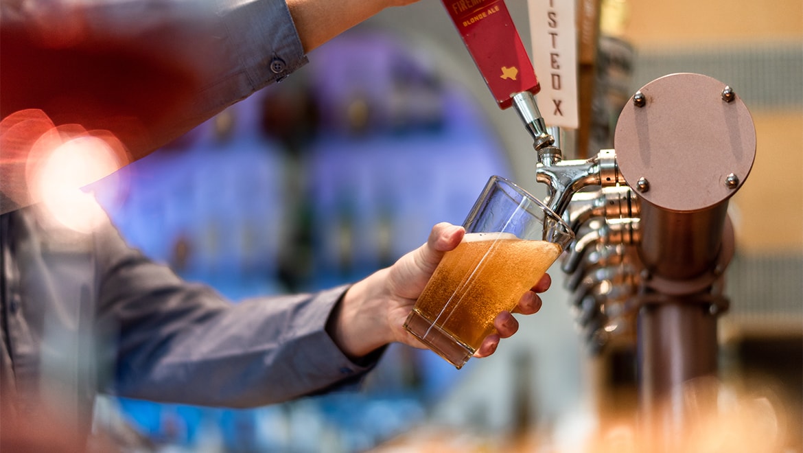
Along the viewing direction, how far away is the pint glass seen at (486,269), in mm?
Approx. 986 mm
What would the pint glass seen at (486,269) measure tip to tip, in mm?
Approx. 154 mm
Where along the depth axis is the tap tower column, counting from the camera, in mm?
Approx. 970 mm
